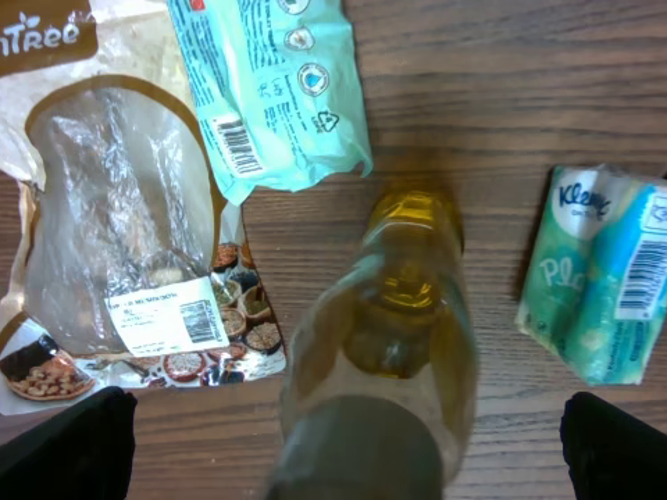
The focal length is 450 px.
Let me know the depth of pixel (211, 224). Spell it out.
Nine inches
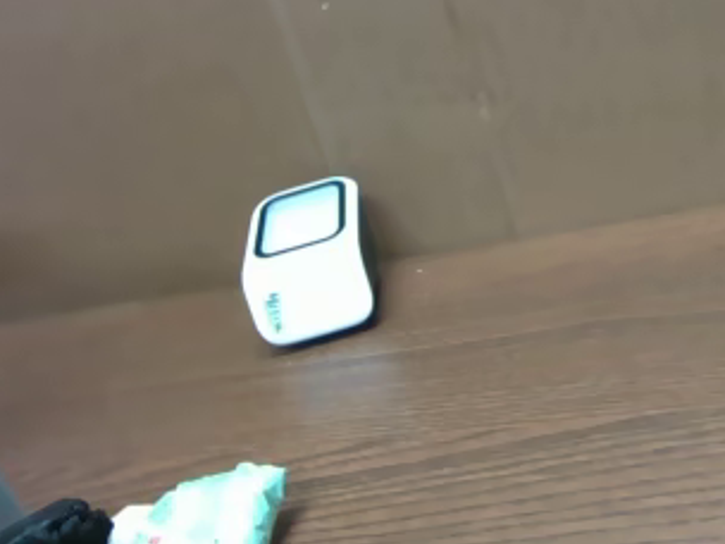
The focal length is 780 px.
Let me know the depth of pixel (342, 502). Spell it out.
Sixteen inches
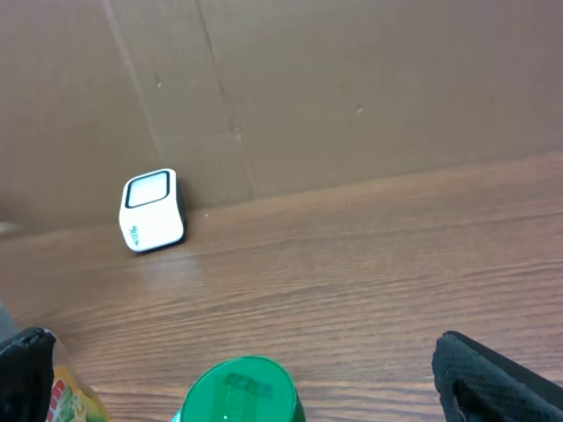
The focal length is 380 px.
Let me know the depth of pixel (17, 216). Spell it out.
Thirty inches
